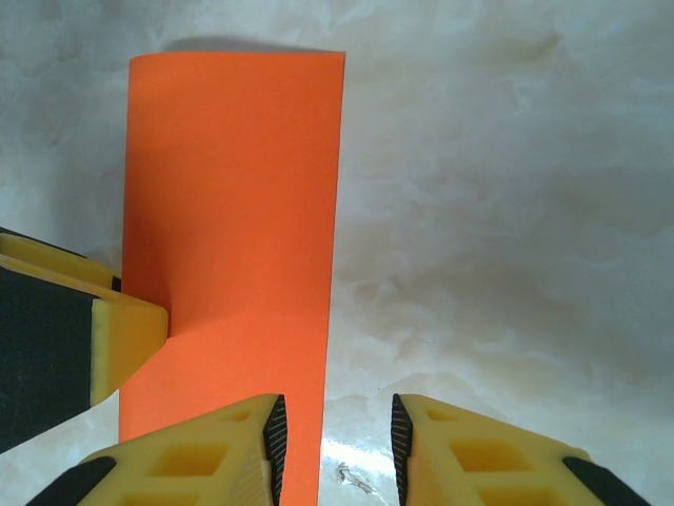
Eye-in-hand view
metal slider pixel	Not in frame.
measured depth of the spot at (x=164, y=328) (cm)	16
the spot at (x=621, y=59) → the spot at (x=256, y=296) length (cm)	14
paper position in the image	(x=233, y=211)
